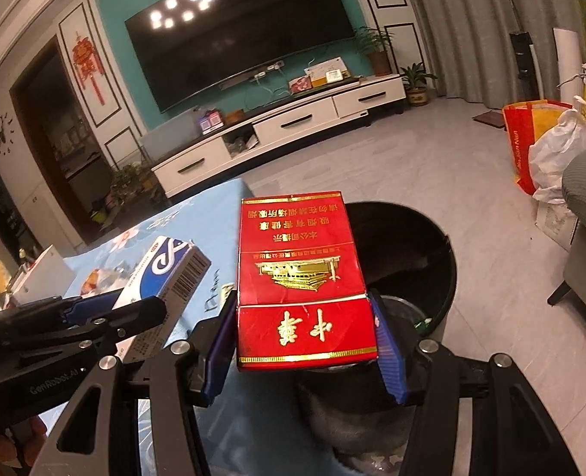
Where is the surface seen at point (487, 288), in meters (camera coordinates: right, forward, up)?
(0.524, 0.570, -0.144)

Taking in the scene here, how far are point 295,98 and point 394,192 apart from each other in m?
1.104

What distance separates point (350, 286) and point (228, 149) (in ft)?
6.272

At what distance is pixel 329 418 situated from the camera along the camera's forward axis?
286 mm

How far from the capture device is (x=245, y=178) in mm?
1865

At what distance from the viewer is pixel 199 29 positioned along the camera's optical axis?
145.7 centimetres

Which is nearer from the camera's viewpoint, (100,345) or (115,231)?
(100,345)

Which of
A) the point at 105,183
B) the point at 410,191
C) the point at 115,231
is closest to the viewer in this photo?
the point at 410,191

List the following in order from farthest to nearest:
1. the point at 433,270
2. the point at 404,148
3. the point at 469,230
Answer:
the point at 404,148
the point at 469,230
the point at 433,270

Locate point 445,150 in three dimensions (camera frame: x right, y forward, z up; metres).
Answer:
(0.826, 1.210, 0.473)

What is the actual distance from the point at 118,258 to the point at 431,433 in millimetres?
655

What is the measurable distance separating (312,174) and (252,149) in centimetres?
59.1

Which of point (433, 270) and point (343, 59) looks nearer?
point (433, 270)

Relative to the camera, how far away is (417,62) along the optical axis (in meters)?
1.826

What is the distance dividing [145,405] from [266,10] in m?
2.259

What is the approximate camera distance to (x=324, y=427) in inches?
11.06

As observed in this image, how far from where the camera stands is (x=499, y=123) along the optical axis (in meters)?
1.204

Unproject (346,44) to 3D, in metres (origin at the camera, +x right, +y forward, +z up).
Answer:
(0.422, 1.717, 1.583)

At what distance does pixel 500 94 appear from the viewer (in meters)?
1.303

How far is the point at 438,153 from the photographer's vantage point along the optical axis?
1.204 m

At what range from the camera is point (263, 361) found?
0.093 m

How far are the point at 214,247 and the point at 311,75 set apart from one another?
1966mm

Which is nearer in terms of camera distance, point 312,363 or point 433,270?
point 312,363
